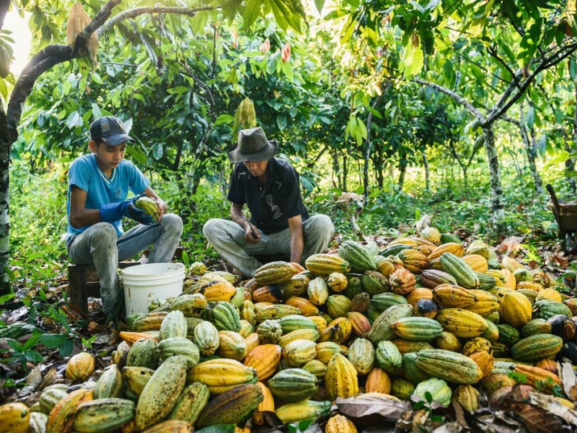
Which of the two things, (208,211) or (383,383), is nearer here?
(383,383)

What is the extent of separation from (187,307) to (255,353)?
0.46m

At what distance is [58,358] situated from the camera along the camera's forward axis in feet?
7.13

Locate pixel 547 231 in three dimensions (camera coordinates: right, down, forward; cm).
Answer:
(243, 14, 411)

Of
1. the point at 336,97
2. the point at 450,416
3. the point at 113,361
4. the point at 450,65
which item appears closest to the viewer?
the point at 450,416

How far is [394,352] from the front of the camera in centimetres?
183

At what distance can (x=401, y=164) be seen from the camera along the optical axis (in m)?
8.36

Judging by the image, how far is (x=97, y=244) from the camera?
2.59 metres

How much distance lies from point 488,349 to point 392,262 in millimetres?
677

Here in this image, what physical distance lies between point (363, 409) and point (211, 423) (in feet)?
1.75

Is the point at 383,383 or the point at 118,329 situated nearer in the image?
the point at 383,383

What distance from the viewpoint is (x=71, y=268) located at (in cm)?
272

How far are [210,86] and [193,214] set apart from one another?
2.01m

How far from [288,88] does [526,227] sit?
10.4 ft

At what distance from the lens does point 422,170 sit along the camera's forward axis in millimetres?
13875

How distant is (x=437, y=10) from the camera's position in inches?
99.4

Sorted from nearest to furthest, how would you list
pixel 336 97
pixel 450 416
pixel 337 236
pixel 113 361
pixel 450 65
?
pixel 450 416
pixel 113 361
pixel 450 65
pixel 337 236
pixel 336 97

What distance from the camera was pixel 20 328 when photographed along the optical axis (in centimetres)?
220

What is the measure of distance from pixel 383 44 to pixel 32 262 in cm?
370

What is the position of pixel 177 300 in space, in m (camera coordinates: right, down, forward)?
(-0.54, 0.41, 2.17)

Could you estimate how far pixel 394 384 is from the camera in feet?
5.89

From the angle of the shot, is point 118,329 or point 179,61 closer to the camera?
point 118,329

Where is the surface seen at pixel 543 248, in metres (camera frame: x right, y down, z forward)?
(2.27, 0.29, 3.90)
